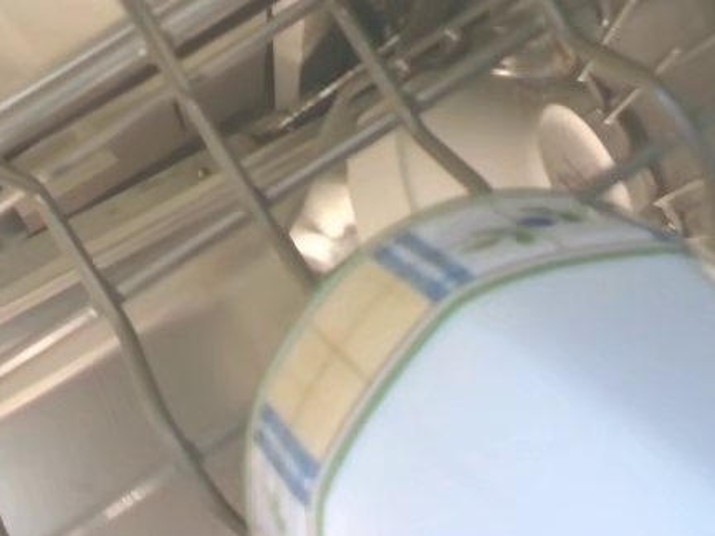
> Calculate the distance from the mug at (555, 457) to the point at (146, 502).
~40.7 cm
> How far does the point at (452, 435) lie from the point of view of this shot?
That's 10.6 cm.
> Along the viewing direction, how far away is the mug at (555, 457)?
Depth: 9.5 cm.
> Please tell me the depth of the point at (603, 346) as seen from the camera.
Estimated at 10.4 cm.
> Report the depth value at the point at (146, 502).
47.2 cm from the camera.
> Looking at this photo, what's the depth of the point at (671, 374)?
9.8 cm from the camera.
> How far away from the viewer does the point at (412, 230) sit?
14.2 cm from the camera.
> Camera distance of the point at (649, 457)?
The camera is 8.9 cm from the point at (649, 457).
